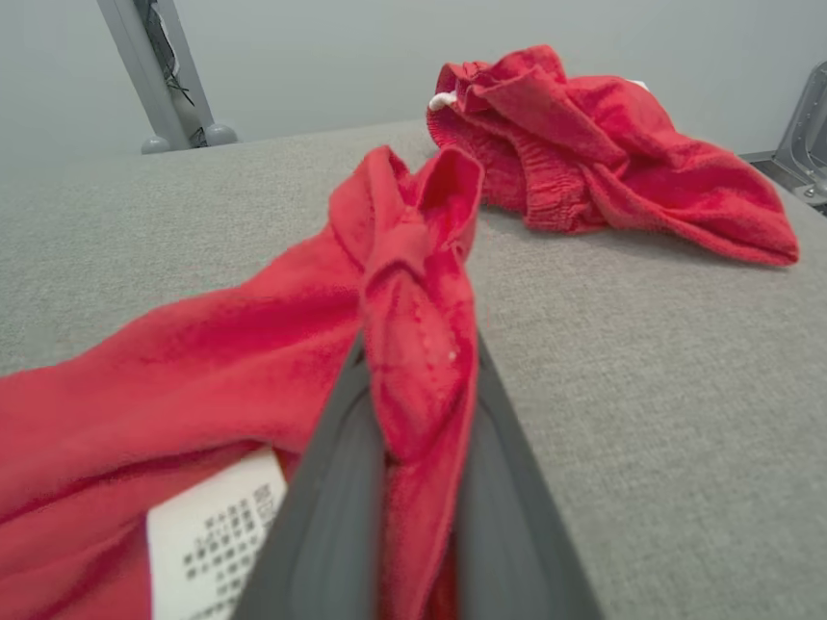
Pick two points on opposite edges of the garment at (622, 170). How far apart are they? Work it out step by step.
Actual span: about 19.7 cm
Edge pixels: (435, 96), (795, 239)
Span in pixels = sqrt((795 - 435)^2 + (239 - 96)^2) = 387 px
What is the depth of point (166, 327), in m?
0.147
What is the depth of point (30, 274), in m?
0.213
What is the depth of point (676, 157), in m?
0.202
